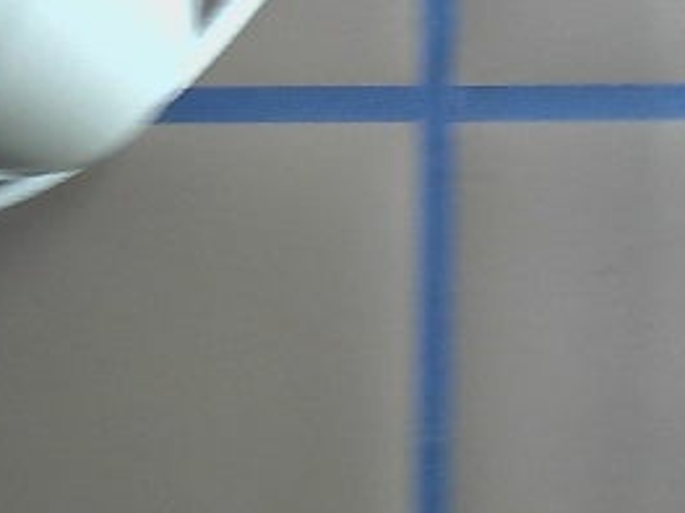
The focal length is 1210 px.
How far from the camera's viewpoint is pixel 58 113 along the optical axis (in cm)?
25.2

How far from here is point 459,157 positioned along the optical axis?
1.120 ft

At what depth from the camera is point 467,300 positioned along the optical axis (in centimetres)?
34.0

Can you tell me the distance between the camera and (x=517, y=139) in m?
0.342

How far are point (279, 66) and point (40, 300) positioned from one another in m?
0.093

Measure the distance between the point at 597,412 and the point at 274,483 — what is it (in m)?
0.094

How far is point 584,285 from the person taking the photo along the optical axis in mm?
341

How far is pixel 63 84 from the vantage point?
238 mm

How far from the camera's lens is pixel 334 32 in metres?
0.342

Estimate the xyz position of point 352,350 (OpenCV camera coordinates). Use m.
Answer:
(0.003, 0.026, 0.339)

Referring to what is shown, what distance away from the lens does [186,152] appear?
340mm

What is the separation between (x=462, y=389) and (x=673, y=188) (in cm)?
8.2

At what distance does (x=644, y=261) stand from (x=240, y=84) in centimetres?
12.3

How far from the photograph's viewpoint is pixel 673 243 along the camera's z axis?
0.341m

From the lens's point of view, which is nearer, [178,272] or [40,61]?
[40,61]

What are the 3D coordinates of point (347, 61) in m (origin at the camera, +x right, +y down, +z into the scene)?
(0.002, -0.054, 0.342)

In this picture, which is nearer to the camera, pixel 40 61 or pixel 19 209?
pixel 40 61

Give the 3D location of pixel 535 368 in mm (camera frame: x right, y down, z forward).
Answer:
(54, 32, 340)

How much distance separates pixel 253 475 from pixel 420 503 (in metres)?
0.048

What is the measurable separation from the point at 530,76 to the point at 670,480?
4.76 inches

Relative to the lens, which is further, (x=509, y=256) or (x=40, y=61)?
(x=509, y=256)
